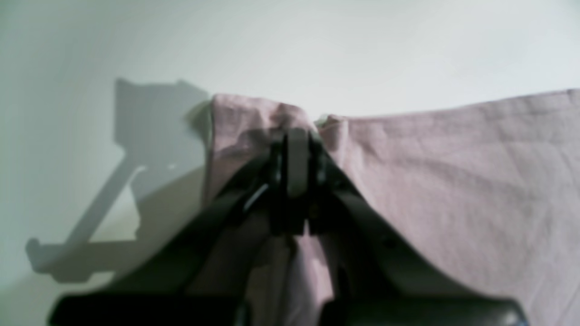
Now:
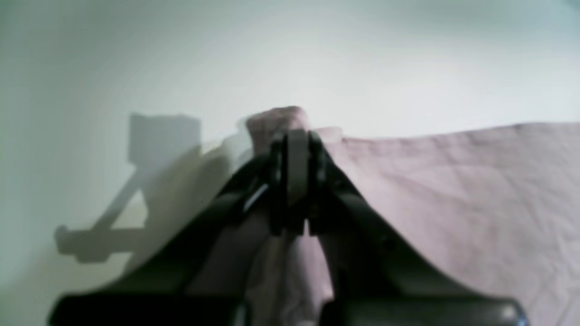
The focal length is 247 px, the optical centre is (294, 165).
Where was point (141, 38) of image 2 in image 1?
out of view
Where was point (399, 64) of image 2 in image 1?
out of view
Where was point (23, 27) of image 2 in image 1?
out of view
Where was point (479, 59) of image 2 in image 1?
out of view
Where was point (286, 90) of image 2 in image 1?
out of view
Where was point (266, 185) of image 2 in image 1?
on the gripper
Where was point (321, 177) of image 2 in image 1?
on the gripper
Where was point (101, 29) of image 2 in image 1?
out of view
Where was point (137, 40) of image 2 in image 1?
out of view
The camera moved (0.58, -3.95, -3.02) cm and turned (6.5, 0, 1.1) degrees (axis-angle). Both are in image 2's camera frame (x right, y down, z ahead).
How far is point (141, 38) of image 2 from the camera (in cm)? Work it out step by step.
Same point in image 1: out of view, so can't triangulate
Depth ≈ 18.9 cm
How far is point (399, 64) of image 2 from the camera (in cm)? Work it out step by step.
Same point in image 1: out of view, so can't triangulate
Depth ≈ 20.9 cm
